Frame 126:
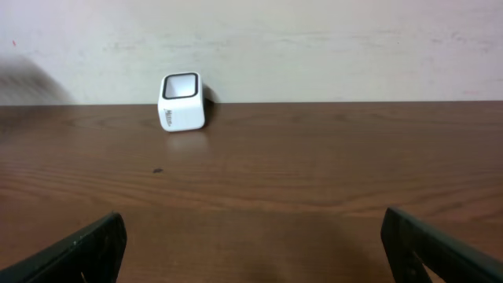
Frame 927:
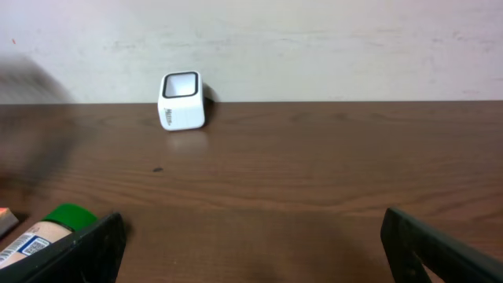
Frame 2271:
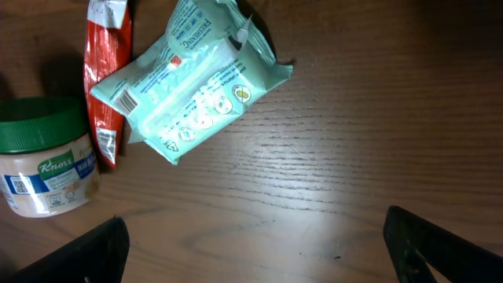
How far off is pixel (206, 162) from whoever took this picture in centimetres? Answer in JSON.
{"value_cm": 21.2}
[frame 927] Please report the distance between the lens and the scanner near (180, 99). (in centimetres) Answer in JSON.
{"value_cm": 49.1}
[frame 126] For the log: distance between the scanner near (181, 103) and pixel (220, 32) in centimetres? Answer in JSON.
{"value_cm": 18.3}
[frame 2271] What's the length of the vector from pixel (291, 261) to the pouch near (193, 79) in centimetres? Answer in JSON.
{"value_cm": 18.4}
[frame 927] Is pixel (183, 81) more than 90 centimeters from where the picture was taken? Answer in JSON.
{"value": false}
